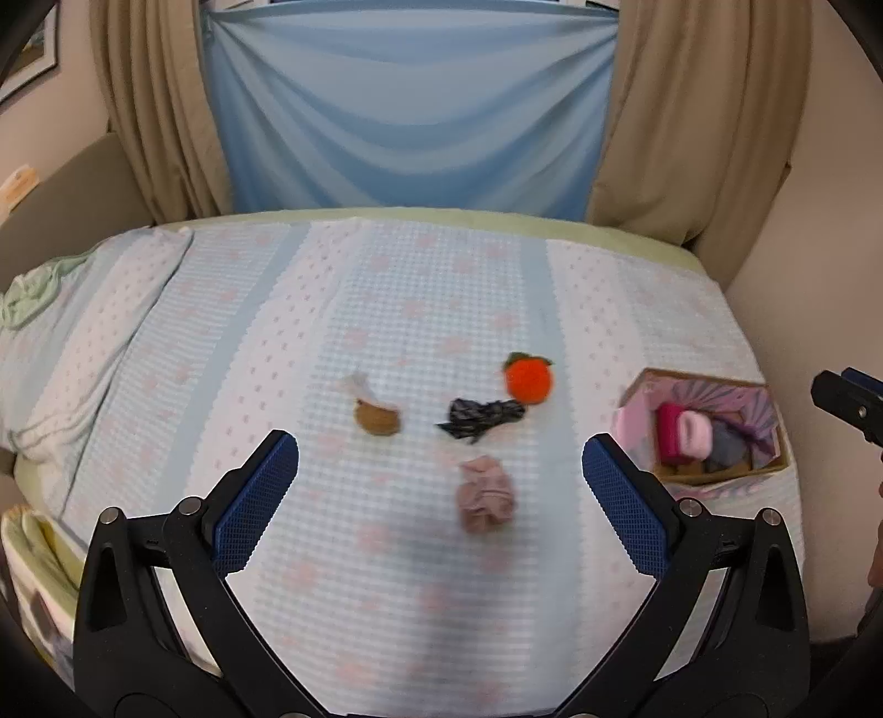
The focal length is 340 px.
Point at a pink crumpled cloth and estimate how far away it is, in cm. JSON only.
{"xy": [486, 495], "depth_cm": 39.5}
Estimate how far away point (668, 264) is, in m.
0.788
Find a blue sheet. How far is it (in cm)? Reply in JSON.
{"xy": [409, 111], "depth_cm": 75.5}
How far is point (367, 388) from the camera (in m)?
0.517
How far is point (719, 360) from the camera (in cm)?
58.0
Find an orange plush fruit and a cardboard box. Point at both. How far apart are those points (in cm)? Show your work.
Orange plush fruit: at (528, 377), depth ≈ 48.5 cm
Cardboard box: at (718, 478), depth ≈ 34.7 cm
Gap across the image ≈ 32.0 cm
Depth gap = 48.5 - 34.7 = 13.8 cm
Total distance = sqrt(gap across the image^2 + depth gap^2) = sqrt(32.0^2 + 13.8^2) = 34.8 cm
